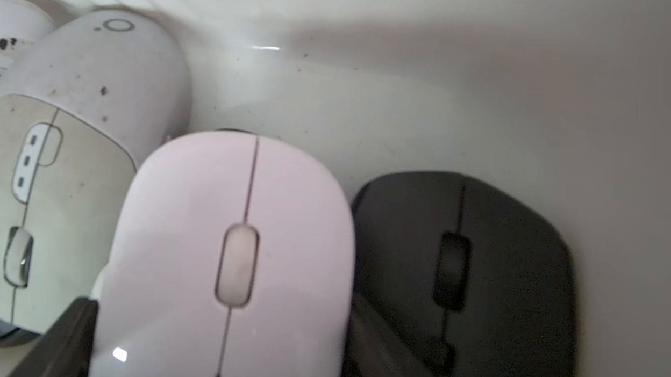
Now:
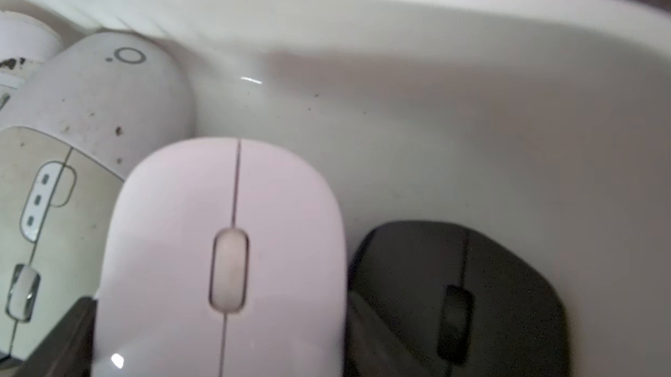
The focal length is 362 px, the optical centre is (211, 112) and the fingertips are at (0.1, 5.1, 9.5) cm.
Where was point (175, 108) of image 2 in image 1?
[164, 72]
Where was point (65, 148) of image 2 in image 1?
[52, 110]
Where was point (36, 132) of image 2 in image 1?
[25, 97]
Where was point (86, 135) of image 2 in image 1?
[72, 96]
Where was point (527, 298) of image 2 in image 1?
[527, 242]
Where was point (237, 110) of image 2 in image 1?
[228, 76]
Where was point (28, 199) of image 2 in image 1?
[18, 160]
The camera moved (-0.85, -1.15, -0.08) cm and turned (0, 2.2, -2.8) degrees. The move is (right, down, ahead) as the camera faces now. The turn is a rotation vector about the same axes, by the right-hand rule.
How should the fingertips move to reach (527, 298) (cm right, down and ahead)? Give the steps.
In image 1: (527, 242)
Lens distortion: small, but non-square pixels can throw off triangulation
Depth by eye ≈ 9.4 cm
Right of the camera ≈ 8.2 cm
Down from the camera ≈ 4.5 cm
From the fingertips = (right, down, depth) − fingertips = (8.2, 4.5, 9.4) − (0.1, 5.1, 9.5) = (8.1, -0.6, -0.1) cm
Would the fingertips close on that exact spot? no
